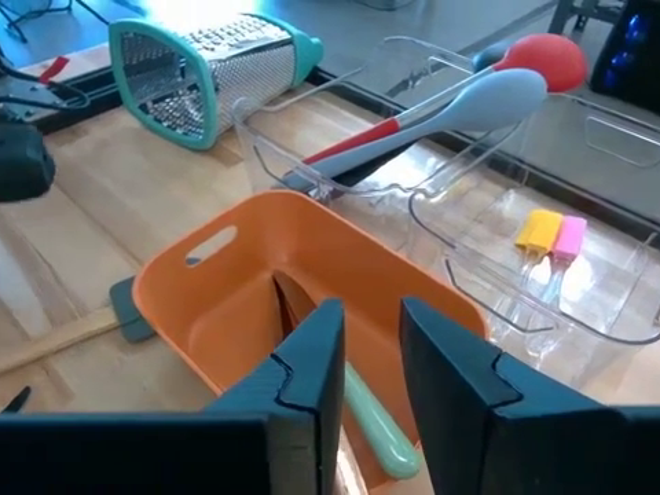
Q1. Would point (501, 376) be more than 31 millimeters from the camera in this shot?
A1. yes

Q2. I need to know: is point (21, 465) nearer the camera than the orange tray @ (244, 275) is?
A2. yes

Q3. i need the depth for point (597, 73)
I need it in millimetres. Use a full sentence.
A3. Relative to the camera, point (597, 73) sits at a depth of 2505 millimeters.

Q4. Could you estimate how far point (167, 244) is from the camera in millimetres? Use a full sentence.
A4. The distance from the camera to point (167, 244) comes out to 414 millimeters.

Q5. Need depth of point (630, 319) from the camera. I need it in millimetres. Use a full sentence.
A5. The image puts point (630, 319) at a depth of 374 millimeters.

Q6. Find the depth of point (453, 352). I need it in millimetres. Use a full sentence.
A6. The distance between the lens and point (453, 352) is 77 millimeters.

